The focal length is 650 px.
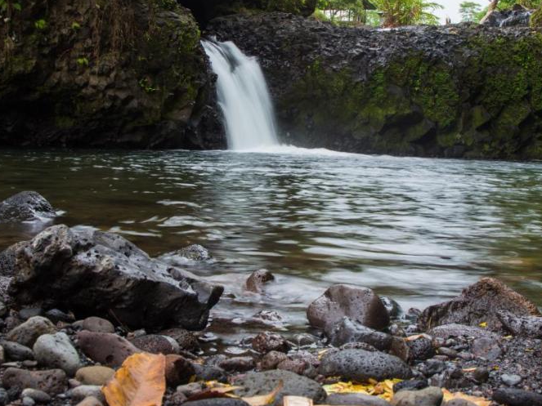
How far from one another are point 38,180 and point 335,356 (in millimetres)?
6145

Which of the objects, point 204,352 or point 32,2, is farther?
point 32,2

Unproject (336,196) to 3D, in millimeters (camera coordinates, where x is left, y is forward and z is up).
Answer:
(-767, 7597, 79)

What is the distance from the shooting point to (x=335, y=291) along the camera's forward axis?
3.17m

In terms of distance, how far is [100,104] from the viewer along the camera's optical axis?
1236 centimetres

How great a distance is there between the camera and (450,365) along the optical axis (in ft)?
8.26

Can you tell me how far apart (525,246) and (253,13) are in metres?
14.1

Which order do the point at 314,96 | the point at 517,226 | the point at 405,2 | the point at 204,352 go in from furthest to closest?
the point at 405,2, the point at 314,96, the point at 517,226, the point at 204,352

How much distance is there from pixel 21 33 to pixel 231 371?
10.4m

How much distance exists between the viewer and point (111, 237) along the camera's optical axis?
3328 millimetres

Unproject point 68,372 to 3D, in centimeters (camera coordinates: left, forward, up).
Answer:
(68, 225, -57)

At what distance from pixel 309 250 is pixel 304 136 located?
11640 millimetres

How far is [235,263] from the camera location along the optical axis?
4.25 metres

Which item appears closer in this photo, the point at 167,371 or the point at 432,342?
the point at 167,371

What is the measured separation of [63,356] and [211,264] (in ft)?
6.34

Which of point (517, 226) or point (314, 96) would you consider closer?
point (517, 226)

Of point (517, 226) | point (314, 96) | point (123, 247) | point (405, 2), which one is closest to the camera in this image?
point (123, 247)

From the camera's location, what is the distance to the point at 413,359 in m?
2.63

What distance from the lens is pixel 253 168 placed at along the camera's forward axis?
34.5ft

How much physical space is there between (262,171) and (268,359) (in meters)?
7.77

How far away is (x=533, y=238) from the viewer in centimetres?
535

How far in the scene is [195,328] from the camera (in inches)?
117

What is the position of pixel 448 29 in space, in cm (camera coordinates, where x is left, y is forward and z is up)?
(-472, 1709, 461)
